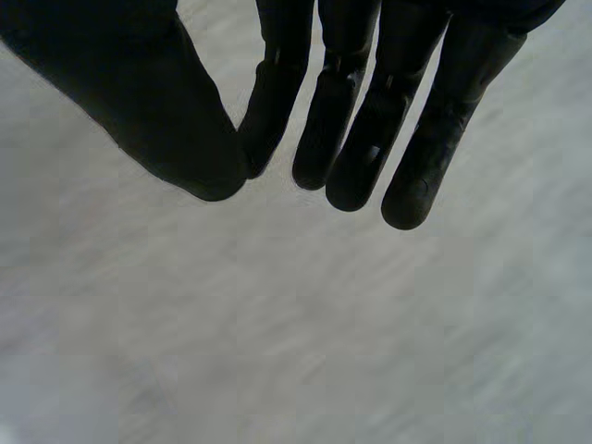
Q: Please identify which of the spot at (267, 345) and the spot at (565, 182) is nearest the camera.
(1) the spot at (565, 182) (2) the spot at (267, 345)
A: (2)
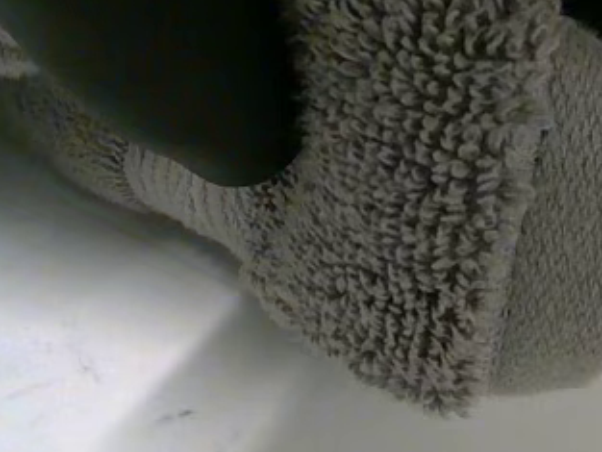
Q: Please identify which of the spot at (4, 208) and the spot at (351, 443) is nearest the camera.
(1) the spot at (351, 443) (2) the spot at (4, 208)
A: (1)
